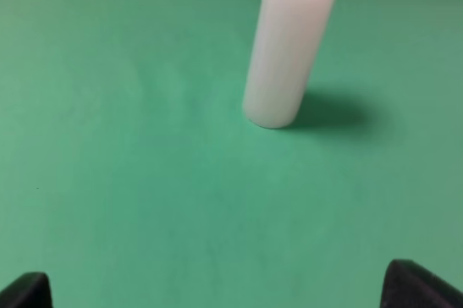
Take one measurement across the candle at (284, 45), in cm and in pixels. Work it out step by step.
True span: about 4.4 cm
Edges: (254, 39), (316, 53)
Span in the image = sqrt((316 - 254)^2 + (53 - 39)^2) = 64 px
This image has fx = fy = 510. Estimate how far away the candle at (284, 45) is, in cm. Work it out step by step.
Depth = focal length * true span / span in the image = 510 * 4.4 / 64 = 35.1 cm
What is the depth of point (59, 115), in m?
0.424
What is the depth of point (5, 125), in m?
0.415
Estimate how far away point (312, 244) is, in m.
0.353
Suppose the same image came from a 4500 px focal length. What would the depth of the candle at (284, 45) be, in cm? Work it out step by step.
Depth = focal length * true span / span in the image = 4500 * 4.4 / 64 = 309.4 cm
